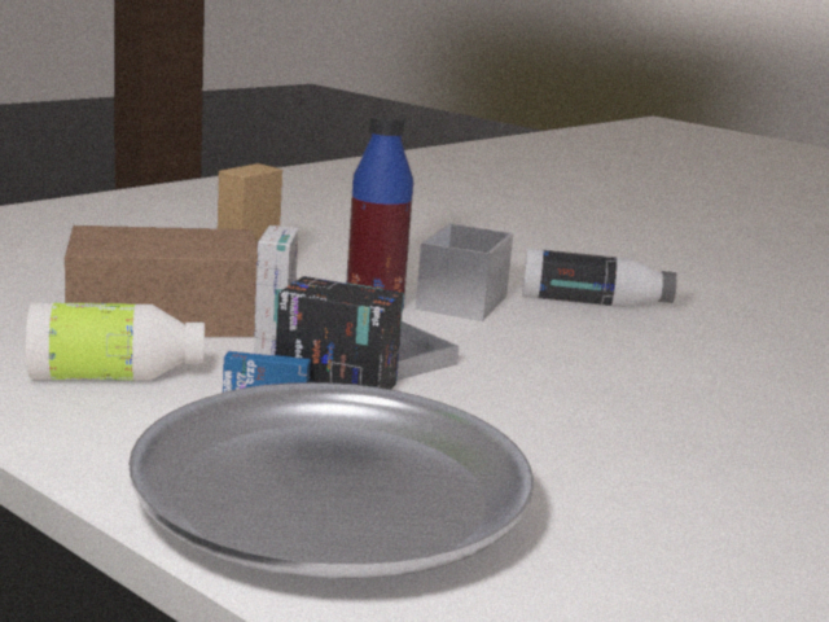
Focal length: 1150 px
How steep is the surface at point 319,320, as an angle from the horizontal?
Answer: 90 deg.
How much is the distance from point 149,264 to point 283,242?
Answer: 11.6 centimetres.
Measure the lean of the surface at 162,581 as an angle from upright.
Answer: 0 deg.
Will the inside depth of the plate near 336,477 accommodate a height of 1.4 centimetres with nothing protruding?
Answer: Yes.
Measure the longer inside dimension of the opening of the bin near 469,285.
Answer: 8.1 centimetres.
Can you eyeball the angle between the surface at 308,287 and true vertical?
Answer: 90 deg.
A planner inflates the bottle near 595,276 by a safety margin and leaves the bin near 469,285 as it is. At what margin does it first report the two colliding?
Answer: 1.5 centimetres.
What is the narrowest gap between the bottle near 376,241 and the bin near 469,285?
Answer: 1.1 centimetres.
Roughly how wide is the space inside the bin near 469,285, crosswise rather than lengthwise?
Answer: 5.8 centimetres.
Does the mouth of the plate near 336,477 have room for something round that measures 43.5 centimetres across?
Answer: No.
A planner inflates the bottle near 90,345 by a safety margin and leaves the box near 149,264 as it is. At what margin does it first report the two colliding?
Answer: 5.6 centimetres.
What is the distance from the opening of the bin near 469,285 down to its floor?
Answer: 6.0 centimetres.
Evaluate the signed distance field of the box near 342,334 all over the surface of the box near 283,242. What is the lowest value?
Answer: 1.4 centimetres.
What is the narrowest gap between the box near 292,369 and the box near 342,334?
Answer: 0.6 centimetres.
